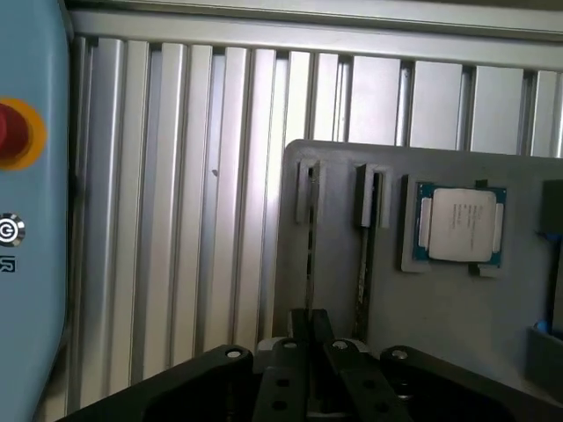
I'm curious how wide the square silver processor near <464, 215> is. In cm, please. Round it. My estimate is 4 centimetres.
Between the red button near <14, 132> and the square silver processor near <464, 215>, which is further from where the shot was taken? Probably the square silver processor.
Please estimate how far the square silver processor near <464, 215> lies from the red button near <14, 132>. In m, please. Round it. Just about 0.24 metres.
